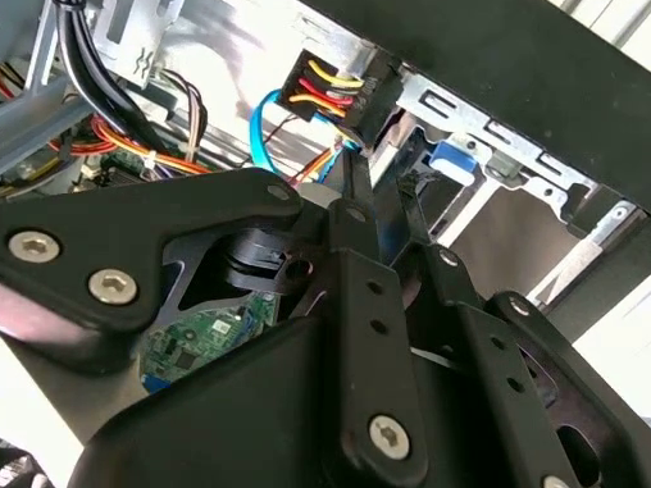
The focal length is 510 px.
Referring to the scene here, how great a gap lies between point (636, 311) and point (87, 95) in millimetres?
424

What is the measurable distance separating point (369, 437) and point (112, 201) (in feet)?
0.18

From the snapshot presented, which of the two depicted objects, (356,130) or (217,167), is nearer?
(356,130)

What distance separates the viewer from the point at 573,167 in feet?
0.55

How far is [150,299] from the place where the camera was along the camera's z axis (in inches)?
2.86

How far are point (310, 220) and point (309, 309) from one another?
28 mm

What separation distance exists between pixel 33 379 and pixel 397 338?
0.05 m

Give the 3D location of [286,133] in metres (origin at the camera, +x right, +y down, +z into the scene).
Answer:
(-0.027, -0.077, 0.352)

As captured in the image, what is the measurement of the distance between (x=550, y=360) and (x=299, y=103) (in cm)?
12.3

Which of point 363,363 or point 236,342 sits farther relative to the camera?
point 236,342

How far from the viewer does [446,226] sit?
8.10 inches

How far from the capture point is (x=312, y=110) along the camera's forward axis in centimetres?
18.4

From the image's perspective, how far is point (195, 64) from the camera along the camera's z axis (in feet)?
1.09

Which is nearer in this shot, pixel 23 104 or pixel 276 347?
pixel 276 347

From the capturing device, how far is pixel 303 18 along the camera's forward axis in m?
0.15

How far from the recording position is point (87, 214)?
80 millimetres

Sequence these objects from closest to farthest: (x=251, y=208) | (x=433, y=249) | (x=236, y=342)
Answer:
1. (x=251, y=208)
2. (x=433, y=249)
3. (x=236, y=342)

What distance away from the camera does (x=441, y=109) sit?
165 millimetres

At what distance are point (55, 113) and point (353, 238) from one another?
23.5cm

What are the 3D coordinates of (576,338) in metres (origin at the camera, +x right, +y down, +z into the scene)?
(0.102, 0.038, 0.205)

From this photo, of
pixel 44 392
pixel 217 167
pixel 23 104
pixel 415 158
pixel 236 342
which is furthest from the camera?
pixel 236 342

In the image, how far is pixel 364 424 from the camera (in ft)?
0.21

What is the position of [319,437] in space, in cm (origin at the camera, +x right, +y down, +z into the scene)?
(-0.1, 2.5, 6.7)
